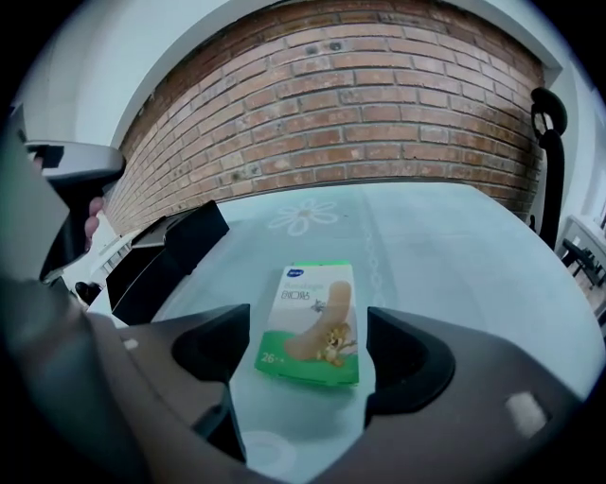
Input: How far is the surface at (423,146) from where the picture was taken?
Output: 31.8 cm
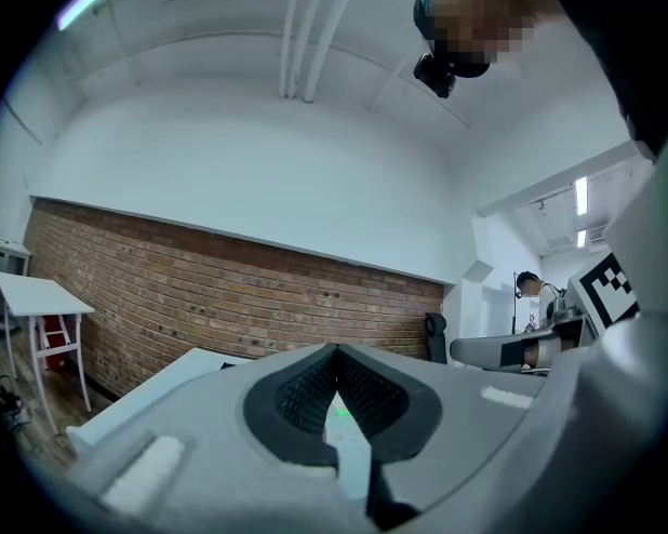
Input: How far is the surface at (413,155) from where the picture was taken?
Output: 129.5 cm
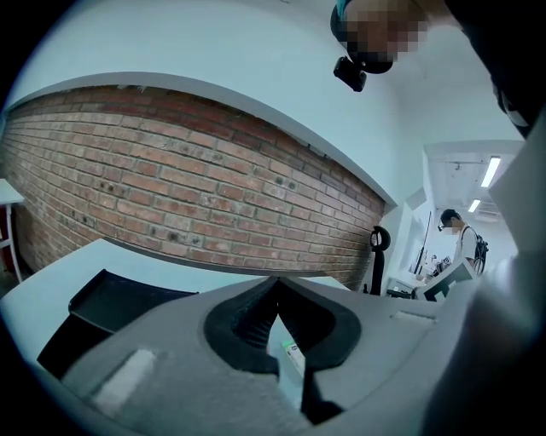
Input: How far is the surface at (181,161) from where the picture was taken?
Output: 40.5 cm
